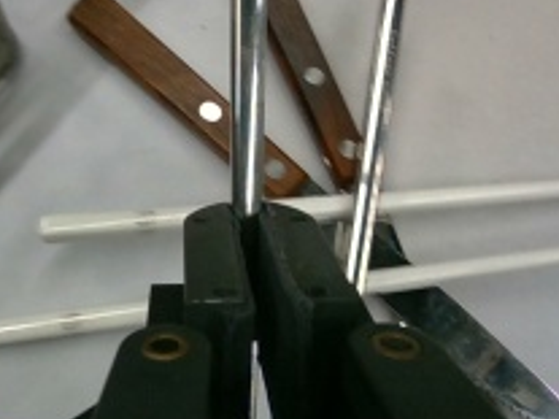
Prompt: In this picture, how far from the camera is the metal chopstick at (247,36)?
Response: around 3.9 inches

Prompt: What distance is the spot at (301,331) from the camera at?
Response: around 3.0 inches

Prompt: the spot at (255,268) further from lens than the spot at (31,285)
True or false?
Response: false

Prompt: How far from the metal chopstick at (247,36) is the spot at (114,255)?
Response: around 3.9 inches

